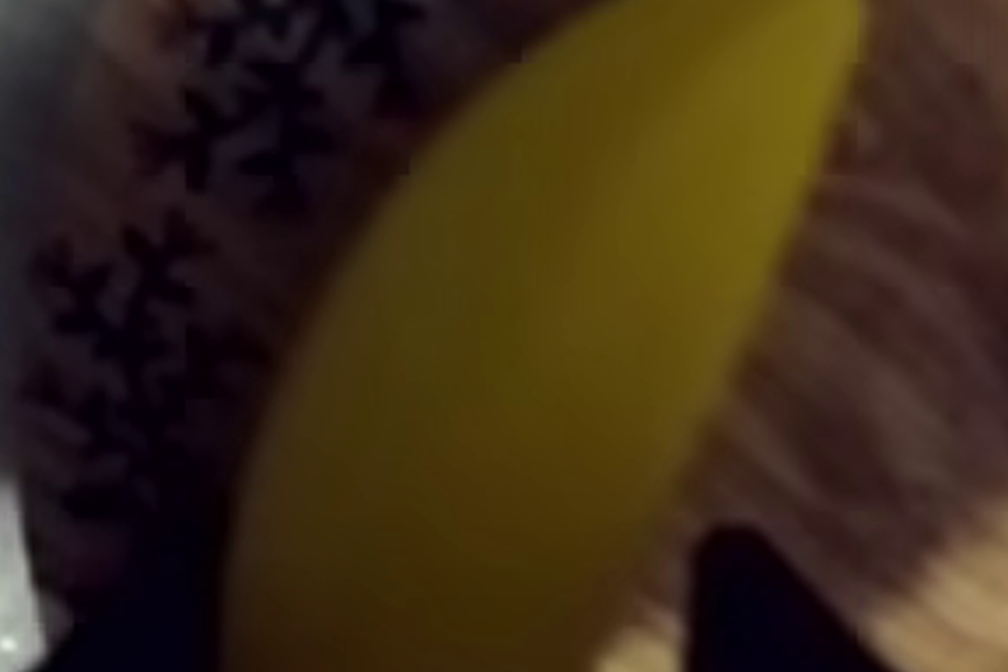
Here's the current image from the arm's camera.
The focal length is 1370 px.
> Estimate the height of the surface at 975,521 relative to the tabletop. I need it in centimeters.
0.0 cm.
